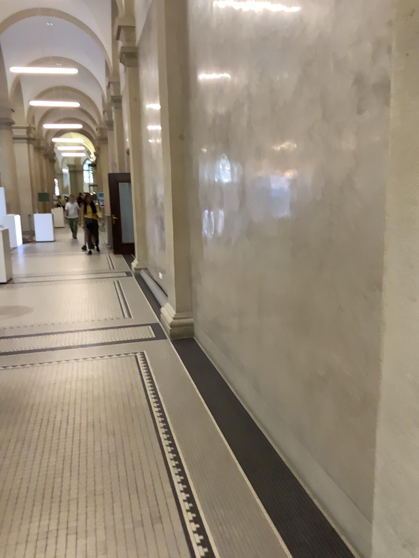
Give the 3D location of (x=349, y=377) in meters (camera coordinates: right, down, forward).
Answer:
(0.59, 0.43, 1.98)

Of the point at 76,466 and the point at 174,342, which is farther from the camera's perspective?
the point at 174,342

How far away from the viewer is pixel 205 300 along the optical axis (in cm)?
448

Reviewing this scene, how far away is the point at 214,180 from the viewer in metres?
3.83

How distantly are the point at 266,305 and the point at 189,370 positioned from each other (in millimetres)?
1511

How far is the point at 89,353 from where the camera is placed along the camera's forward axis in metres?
4.65

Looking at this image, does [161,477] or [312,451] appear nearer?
[312,451]

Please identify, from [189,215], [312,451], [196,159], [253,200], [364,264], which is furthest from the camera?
[189,215]

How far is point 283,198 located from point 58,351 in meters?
3.15

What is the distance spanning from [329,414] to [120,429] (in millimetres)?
1552

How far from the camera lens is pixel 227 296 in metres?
3.71

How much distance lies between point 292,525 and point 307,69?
214cm

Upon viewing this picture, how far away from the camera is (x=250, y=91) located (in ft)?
9.47

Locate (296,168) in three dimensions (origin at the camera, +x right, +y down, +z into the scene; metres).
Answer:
(0.44, -0.55, 2.34)

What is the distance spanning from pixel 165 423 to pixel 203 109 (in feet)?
8.69

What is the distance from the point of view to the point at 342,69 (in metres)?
1.87

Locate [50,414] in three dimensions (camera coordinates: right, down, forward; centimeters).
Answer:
(-116, 99, 336)

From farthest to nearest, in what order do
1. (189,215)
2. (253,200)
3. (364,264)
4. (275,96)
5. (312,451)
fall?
(189,215), (253,200), (275,96), (312,451), (364,264)

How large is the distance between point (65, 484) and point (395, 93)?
96.8 inches

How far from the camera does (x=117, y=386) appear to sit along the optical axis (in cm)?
384

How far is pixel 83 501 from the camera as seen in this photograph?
2.40 meters

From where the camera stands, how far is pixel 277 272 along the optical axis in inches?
106

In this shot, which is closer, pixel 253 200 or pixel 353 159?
pixel 353 159
